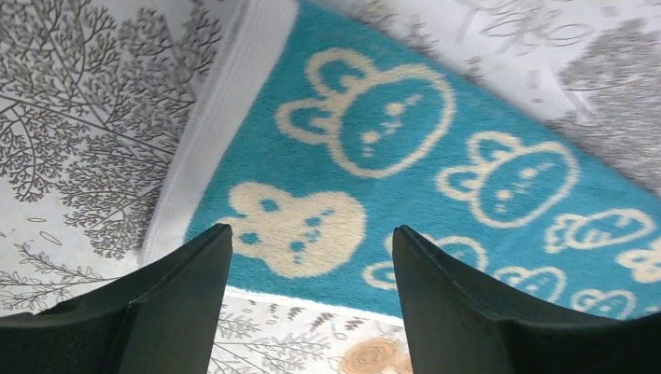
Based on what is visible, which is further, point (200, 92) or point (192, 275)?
point (200, 92)

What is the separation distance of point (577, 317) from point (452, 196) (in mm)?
118

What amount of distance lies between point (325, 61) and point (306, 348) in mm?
169

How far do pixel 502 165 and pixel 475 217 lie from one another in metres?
0.030

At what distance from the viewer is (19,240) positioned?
15.1 cm

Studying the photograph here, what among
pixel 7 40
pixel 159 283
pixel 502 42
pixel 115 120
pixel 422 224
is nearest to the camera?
pixel 159 283

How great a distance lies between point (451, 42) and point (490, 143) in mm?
47

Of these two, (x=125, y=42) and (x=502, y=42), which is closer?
(x=125, y=42)

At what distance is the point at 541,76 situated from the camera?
17.1 centimetres

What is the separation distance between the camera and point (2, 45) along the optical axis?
11.5cm

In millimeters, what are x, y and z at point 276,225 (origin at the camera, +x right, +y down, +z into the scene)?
(-23, 16, 171)

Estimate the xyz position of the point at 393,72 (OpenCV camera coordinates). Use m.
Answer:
(0.023, -0.042, 0.147)

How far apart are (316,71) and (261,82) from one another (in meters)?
0.020

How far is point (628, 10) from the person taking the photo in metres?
0.165

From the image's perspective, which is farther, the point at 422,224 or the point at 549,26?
the point at 422,224

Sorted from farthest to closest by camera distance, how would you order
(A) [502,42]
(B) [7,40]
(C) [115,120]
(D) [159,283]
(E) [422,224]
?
(E) [422,224]
(A) [502,42]
(C) [115,120]
(B) [7,40]
(D) [159,283]

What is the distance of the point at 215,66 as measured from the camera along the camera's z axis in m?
0.135

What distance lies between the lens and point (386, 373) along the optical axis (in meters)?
0.273

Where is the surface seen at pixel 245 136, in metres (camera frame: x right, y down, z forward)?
(-0.031, -0.018, 0.146)

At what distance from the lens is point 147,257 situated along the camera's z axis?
0.165 metres

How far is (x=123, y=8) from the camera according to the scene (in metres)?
0.118

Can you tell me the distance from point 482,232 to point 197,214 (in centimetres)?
13.8

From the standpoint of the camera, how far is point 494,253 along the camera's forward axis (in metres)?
0.216
